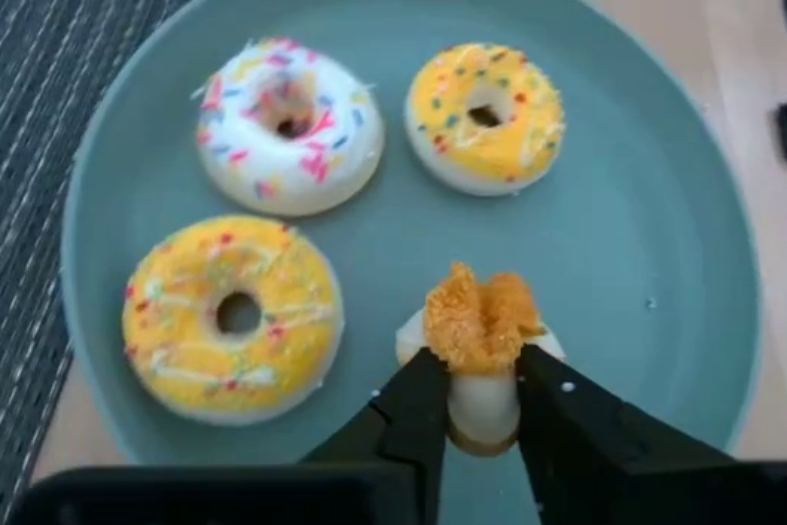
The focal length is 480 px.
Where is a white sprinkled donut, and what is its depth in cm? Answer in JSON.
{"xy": [290, 122], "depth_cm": 13.3}
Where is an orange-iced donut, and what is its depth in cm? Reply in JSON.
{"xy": [481, 321], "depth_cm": 10.4}
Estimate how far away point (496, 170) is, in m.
0.139
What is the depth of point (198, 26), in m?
0.131
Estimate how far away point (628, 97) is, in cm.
16.5
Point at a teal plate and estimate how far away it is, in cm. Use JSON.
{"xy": [664, 283], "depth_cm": 14.8}
